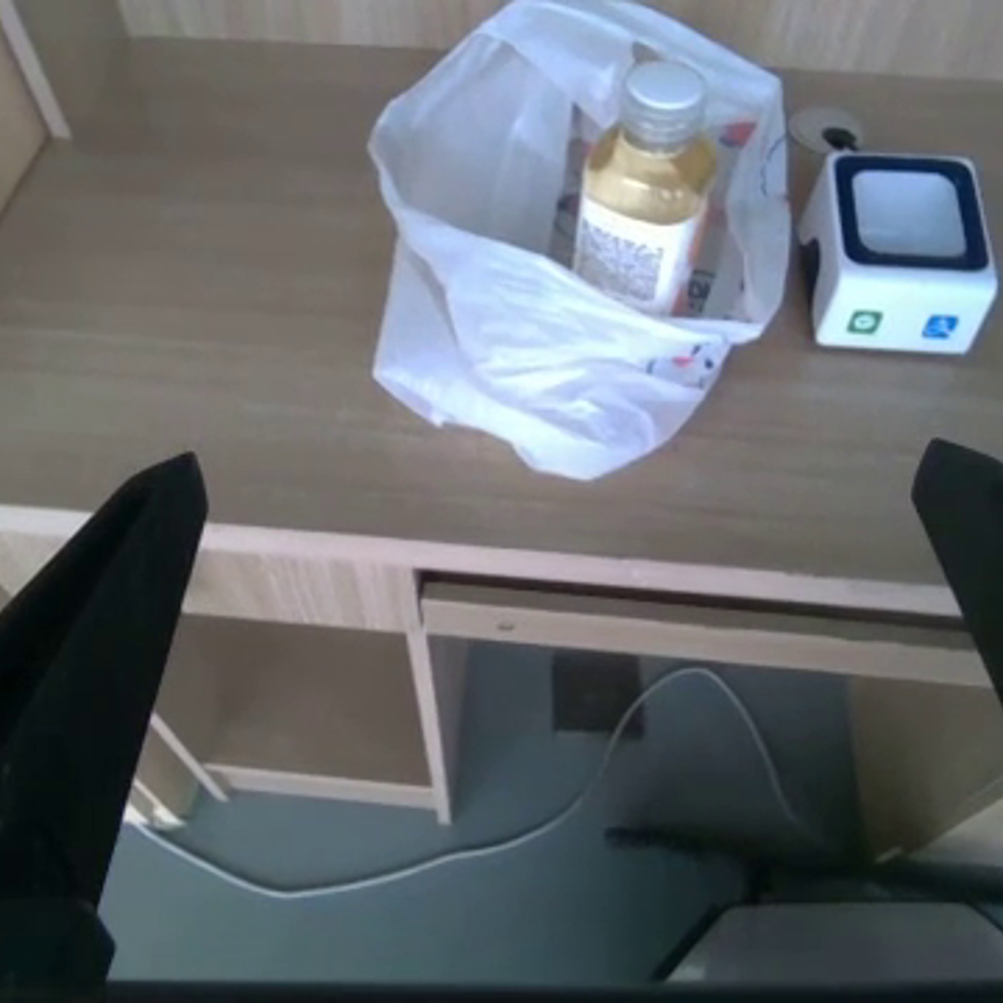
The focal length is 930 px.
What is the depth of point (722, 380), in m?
0.550
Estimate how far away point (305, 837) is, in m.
1.067
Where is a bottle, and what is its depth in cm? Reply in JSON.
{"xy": [653, 157], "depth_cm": 42.9}
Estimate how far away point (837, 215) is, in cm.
53.7
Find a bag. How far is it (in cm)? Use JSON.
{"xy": [516, 358], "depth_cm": 46.5}
